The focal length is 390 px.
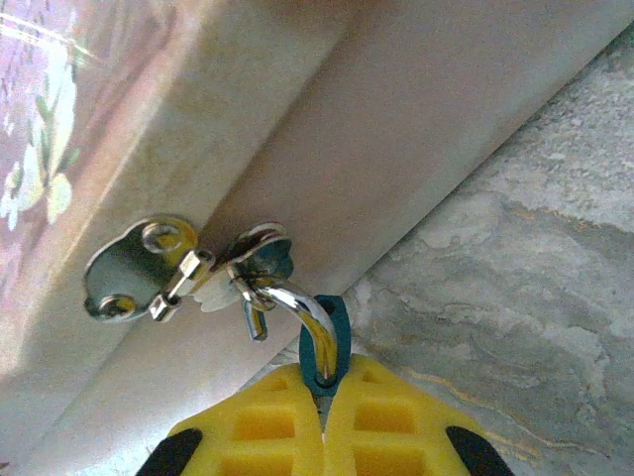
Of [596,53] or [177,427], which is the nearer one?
[177,427]

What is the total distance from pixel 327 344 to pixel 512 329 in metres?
0.06

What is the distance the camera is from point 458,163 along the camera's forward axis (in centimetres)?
10.5

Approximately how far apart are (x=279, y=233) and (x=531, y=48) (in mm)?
68

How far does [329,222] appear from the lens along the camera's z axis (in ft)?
0.31

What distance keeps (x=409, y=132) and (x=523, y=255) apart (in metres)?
0.05

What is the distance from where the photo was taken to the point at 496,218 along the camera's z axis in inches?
4.24

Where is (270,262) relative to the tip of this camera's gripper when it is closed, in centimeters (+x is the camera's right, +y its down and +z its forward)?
(-1.1, -3.0, -1.3)

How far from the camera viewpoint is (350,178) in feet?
0.29

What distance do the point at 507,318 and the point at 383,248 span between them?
0.130 ft

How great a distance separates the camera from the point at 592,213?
0.10m

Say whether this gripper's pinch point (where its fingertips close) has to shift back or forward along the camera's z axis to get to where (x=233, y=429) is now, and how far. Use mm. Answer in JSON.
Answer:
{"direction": "back", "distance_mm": 28}

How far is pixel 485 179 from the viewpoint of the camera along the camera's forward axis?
11.0cm

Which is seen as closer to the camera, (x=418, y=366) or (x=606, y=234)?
(x=606, y=234)

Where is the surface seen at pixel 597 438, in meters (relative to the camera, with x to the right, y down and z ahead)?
(0.067, 0.048, 0.092)

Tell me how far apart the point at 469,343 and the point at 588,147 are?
0.198ft

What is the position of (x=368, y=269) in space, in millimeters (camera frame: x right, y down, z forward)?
(16, 10, 127)

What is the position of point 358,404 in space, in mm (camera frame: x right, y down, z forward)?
(7, 31, 72)

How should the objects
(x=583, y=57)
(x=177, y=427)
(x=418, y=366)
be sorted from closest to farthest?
(x=177, y=427) < (x=583, y=57) < (x=418, y=366)

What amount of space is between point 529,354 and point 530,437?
22 mm

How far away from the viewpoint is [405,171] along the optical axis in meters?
0.10

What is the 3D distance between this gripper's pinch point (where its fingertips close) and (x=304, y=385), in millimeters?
14

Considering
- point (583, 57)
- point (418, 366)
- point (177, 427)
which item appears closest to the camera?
point (177, 427)

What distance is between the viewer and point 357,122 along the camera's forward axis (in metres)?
0.08

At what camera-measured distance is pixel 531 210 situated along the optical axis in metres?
0.10

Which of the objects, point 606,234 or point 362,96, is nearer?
point 362,96

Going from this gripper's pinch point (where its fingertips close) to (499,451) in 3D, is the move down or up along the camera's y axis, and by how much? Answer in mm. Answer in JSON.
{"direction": "down", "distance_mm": 23}
